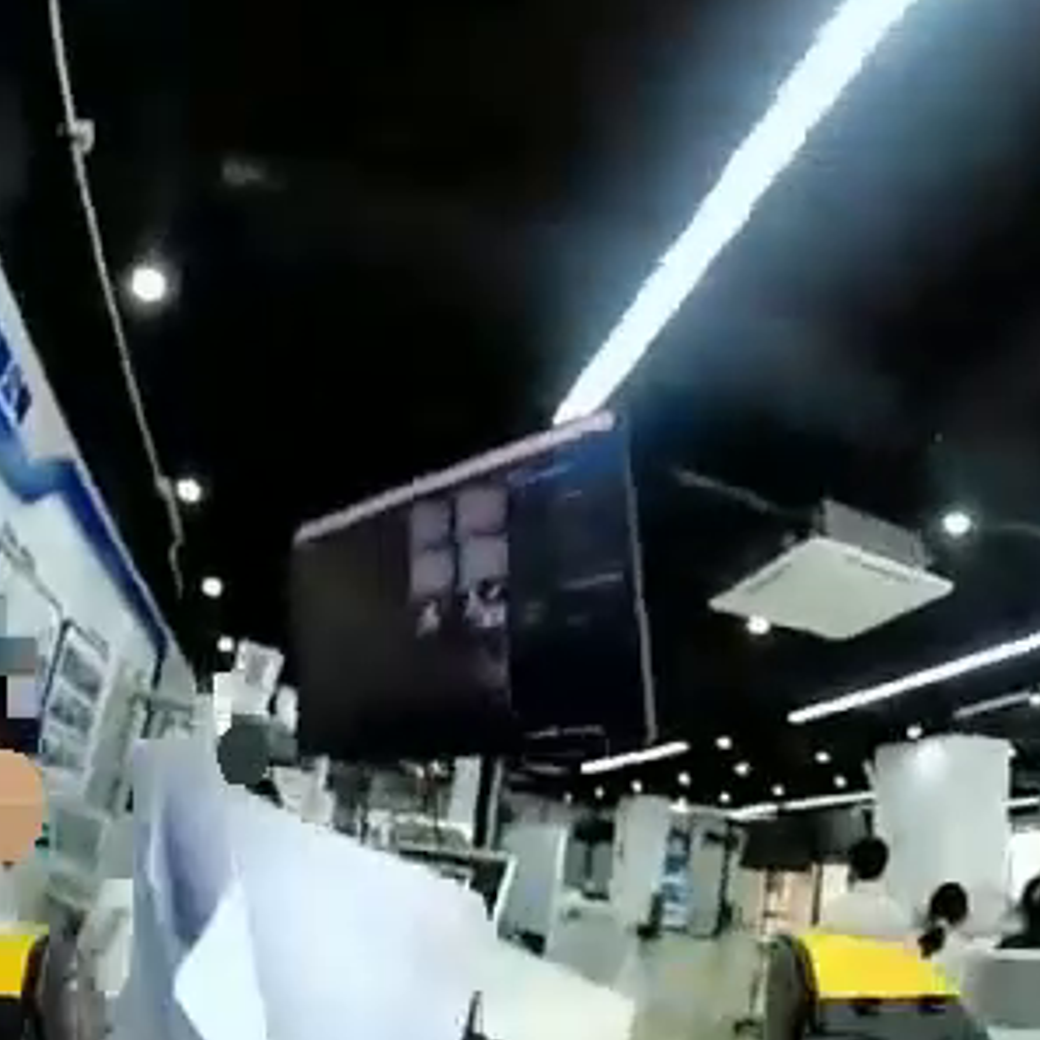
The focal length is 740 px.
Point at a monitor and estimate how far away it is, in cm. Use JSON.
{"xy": [463, 607], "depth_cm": 86.3}
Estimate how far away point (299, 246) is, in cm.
231.8
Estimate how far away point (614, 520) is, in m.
0.722
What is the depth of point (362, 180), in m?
2.013
